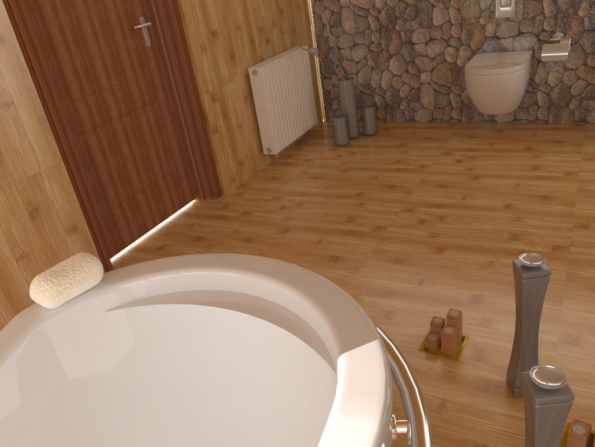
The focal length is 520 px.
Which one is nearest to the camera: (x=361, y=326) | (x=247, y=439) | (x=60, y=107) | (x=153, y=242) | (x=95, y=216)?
(x=361, y=326)

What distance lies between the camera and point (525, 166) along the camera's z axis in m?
3.08

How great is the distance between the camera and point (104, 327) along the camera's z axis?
1215 millimetres

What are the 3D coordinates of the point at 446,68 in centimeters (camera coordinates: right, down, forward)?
(109, -113, 378)

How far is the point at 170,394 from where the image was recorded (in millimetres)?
1317

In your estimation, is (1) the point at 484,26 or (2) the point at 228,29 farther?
(1) the point at 484,26

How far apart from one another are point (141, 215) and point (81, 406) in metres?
1.82

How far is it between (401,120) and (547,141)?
1150 mm

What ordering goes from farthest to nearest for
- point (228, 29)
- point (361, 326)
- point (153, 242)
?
point (228, 29) → point (153, 242) → point (361, 326)

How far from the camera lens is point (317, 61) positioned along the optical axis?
13.9ft

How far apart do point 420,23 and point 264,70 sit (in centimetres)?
123

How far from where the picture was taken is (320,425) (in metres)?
1.11

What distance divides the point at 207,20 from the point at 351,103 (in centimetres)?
126

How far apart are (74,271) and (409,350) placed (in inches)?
47.0

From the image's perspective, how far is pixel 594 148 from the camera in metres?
3.15

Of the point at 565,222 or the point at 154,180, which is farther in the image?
the point at 154,180

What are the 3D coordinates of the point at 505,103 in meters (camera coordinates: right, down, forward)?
(1.34, -0.77, 3.32)

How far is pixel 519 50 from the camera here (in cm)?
350

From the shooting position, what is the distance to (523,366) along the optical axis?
1551 mm

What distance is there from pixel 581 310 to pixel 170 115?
234 cm

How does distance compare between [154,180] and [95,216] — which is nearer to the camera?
[95,216]

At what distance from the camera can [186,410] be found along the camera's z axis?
1.33 meters

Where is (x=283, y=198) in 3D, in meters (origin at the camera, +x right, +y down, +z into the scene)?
(-0.08, -0.15, 3.17)
